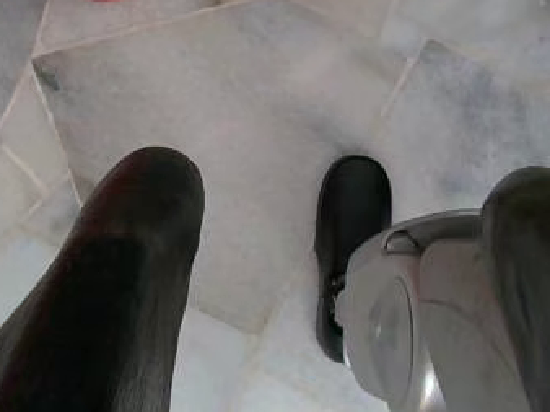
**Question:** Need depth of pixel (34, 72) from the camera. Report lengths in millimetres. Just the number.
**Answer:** 648

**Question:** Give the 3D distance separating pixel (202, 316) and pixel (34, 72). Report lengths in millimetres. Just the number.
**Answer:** 291

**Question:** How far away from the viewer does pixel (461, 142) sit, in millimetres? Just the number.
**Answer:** 644

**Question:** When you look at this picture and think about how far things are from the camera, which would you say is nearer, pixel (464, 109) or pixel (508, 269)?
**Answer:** pixel (508, 269)

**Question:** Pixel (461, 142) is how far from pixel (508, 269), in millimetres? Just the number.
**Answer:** 577

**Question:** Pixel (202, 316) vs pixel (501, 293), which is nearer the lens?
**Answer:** pixel (501, 293)

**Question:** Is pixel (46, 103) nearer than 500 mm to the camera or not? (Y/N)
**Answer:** N.

